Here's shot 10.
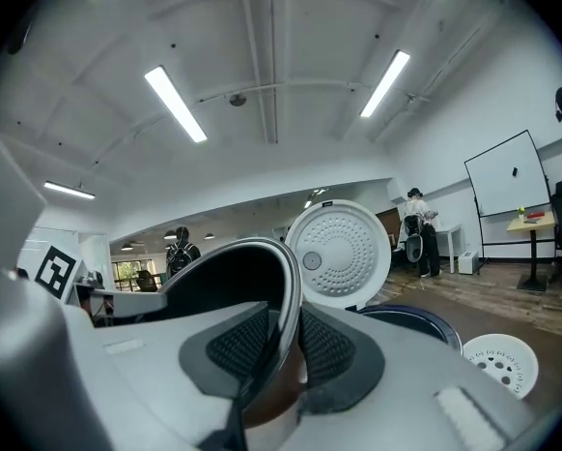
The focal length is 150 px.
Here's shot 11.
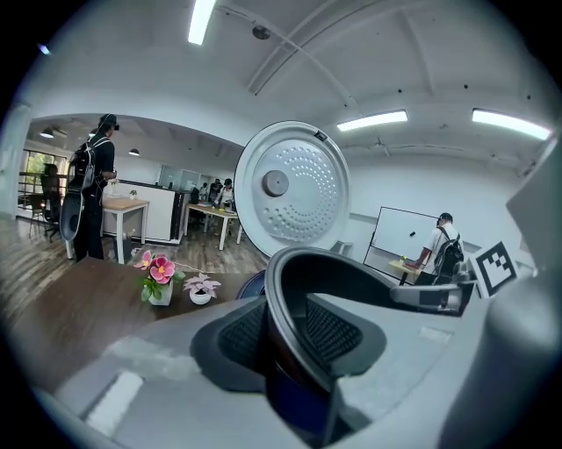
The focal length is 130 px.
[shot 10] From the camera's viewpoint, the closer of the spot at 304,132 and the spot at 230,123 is the spot at 230,123.
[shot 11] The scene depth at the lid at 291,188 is 0.23 m.
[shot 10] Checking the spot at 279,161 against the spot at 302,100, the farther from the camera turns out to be the spot at 279,161.
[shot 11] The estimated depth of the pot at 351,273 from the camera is 0.18 m.
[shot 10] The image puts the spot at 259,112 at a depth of 2.30 m.
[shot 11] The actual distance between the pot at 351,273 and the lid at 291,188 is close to 0.17 m.
